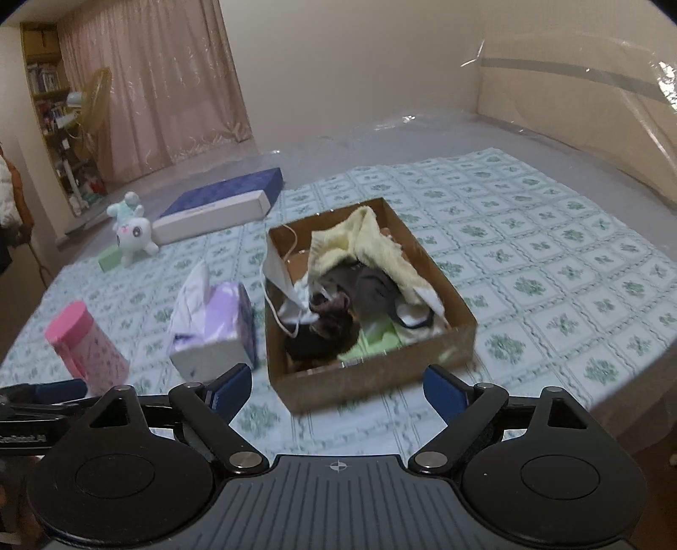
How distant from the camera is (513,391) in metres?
0.293

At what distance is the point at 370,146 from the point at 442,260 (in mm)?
781

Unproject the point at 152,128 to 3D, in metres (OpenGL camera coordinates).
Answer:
(-1.361, 1.201, -1.795)

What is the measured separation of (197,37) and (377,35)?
1313 millimetres

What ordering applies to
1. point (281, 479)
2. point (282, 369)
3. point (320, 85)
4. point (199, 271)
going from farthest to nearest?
point (320, 85)
point (199, 271)
point (282, 369)
point (281, 479)

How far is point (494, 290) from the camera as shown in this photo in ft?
1.366

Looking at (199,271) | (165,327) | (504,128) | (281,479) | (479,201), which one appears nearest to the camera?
(281,479)

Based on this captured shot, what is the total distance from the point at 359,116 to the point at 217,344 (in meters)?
1.429

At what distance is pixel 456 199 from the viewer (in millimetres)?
650

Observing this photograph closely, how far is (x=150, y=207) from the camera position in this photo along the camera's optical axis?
1.135 metres

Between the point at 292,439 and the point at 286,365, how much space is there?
8.9 centimetres

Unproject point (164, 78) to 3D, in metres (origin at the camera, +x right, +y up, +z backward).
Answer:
(-1.232, 1.517, -1.601)

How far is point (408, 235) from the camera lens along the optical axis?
1.499 ft

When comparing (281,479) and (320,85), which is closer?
(281,479)

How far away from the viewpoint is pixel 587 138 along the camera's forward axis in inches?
30.61

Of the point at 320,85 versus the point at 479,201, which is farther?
the point at 320,85

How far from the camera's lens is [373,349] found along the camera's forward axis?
0.363 meters

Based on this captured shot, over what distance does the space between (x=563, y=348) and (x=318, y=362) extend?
0.308 meters

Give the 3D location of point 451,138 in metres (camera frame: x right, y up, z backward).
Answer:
(0.433, 0.592, -1.057)

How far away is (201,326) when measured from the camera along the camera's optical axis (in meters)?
0.360

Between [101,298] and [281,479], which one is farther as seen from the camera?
[101,298]

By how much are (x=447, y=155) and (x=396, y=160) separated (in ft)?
0.559

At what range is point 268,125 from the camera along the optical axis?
4.467 feet
